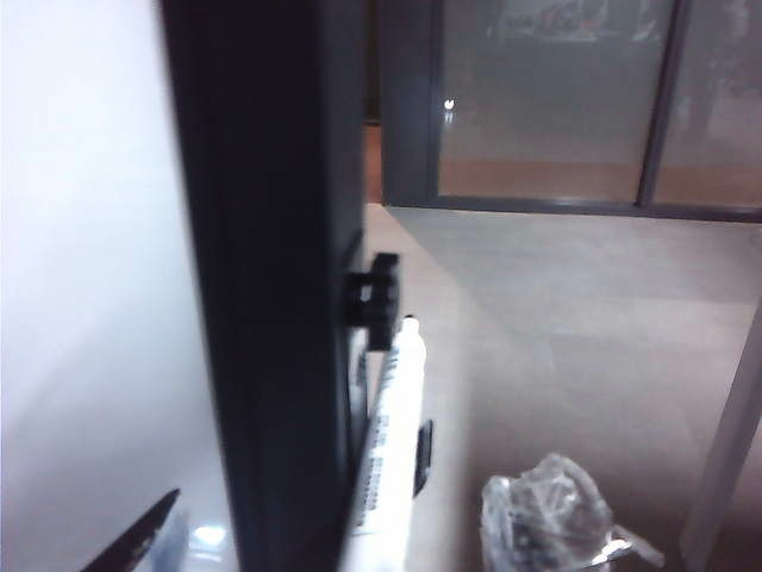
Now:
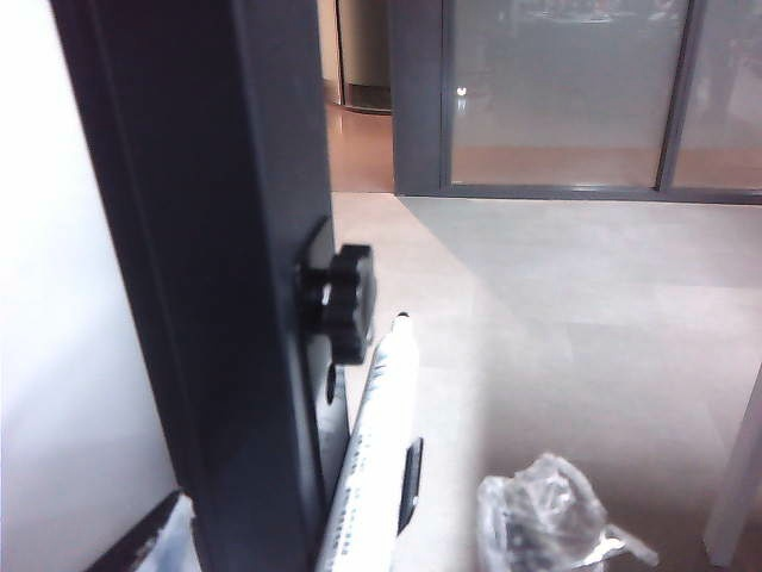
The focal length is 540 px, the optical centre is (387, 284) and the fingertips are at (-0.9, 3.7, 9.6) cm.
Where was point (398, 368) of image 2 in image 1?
[410, 362]
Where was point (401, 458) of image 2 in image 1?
[414, 436]
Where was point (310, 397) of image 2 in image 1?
[346, 379]
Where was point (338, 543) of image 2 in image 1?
[367, 501]
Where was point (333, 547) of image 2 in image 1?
[363, 503]
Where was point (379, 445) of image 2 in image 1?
[395, 424]
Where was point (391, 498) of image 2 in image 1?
[407, 468]
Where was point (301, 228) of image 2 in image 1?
[346, 236]
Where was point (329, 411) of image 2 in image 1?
[355, 396]
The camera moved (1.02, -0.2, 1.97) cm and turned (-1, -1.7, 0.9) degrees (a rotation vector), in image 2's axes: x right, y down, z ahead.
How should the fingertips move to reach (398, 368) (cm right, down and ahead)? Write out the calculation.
Same point in image 1: (410, 362)
Lens distortion: small
Without the rotation = (410, 362) rotated by (1, 1.7, -0.9) degrees = (427, 352)
Disparity in x = 427 − 398 = 29 px
Pixels from centre = 427 − 387 = 40 px
Depth = (focal length × move right − pixels from centre × move ahead) / disparity = (540 × 1.02 − 40 × 1.97) / 29 = (550.8 − 78.8) / 29 = 472 / 29 = 16.3 cm
Right of the camera = (x − centre x) × depth / focal length = (398 − 387) × 16.3 / 540 = 0.3 cm
Down from the camera = (y − centre y) × depth / focal length = (368 − 284) × 16.3 / 540 = 2.5 cm
Offset = (right, down, depth) − fingertips = (0.3, 2.5, 16.3) − (-0.9, 3.7, 9.6) = (1.2, -1.2, 6.7) cm
Would closing now pinch that exact spot? no
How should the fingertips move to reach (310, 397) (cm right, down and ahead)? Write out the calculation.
Same point in image 1: (346, 379)
Lens distortion: small
Without the rotation = (346, 379) rotated by (1, 1.7, -0.9) degrees = (364, 370)
Disparity in x = 364 − 310 = 54 px
Pixels from centre = 364 − 387 = -23 px
Depth = (focal length × move right − pixels from centre × move ahead) / disparity = (540 × 1.02 − (-23) × 1.97) / 54 = (550.8 − (-45.31)) / 54 = 596.11 / 54 = 11.0 cm
Right of the camera = (x − centre x) × depth / focal length = (310 − 387) × 11.0 / 540 = -1.6 cm
Down from the camera = (y − centre y) × depth / focal length = (397 − 284) × 11.0 / 540 = 2.3 cm
Offset = (right, down, depth) − fingertips = (-1.6, 2.3, 11.0) − (-0.9, 3.7, 9.6) = (-0.7, -1.4, 1.4) cm
Would closing now pinch that exact spot? no
